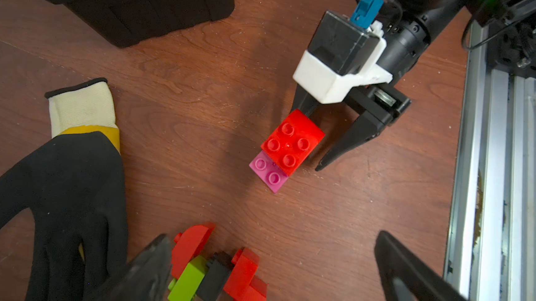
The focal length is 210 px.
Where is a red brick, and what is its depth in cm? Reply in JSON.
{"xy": [292, 142], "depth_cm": 17.0}
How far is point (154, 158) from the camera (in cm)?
25.6
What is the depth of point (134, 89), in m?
0.284
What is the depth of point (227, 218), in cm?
23.6
